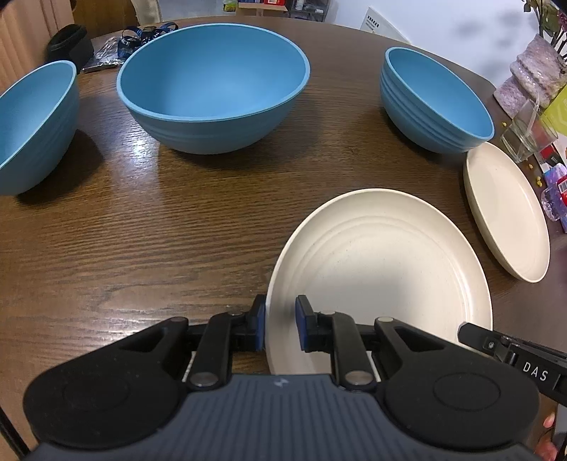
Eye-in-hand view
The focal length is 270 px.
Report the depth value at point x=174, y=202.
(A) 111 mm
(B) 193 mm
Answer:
B
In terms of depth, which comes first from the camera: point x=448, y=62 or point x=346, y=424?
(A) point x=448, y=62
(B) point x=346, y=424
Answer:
B
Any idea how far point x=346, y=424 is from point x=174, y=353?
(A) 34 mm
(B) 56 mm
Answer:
B
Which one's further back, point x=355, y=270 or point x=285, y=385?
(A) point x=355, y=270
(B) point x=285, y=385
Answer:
A
